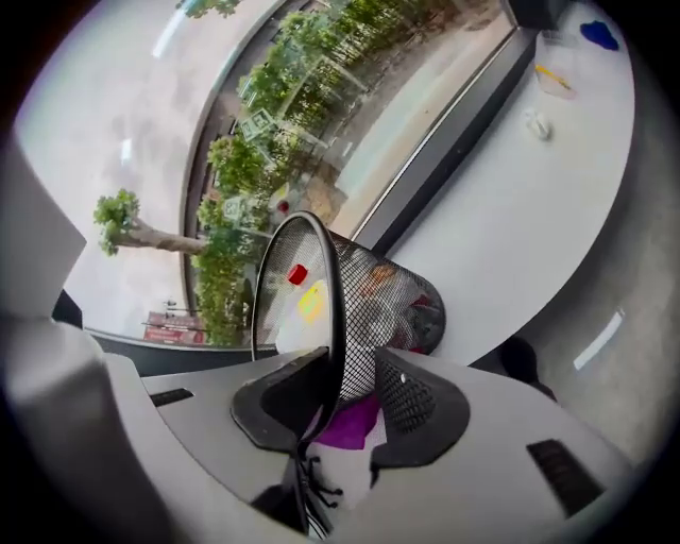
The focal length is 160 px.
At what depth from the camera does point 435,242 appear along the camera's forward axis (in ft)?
0.890

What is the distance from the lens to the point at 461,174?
23.8 centimetres

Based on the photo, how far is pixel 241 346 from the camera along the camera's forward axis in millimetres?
582

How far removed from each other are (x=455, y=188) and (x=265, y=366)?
1.212ft

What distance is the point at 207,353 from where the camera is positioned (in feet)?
1.566

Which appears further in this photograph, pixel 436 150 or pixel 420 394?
pixel 436 150

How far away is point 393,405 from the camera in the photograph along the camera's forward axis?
7.8 cm

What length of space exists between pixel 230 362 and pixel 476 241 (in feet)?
2.766

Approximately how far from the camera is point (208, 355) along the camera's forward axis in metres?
0.476

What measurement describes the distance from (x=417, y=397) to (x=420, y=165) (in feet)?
1.183

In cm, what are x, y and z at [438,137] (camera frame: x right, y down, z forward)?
(18.7, -26.7, 23.6)

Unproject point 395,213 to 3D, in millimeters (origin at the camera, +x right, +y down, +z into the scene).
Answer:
(103, -117, 302)

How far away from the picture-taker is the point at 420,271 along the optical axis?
0.945ft

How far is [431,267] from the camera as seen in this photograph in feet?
0.885

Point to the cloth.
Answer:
(351, 423)

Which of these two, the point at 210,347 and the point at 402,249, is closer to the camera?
the point at 402,249

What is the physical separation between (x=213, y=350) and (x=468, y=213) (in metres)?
0.887

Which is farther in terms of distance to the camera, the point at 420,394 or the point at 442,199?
the point at 442,199
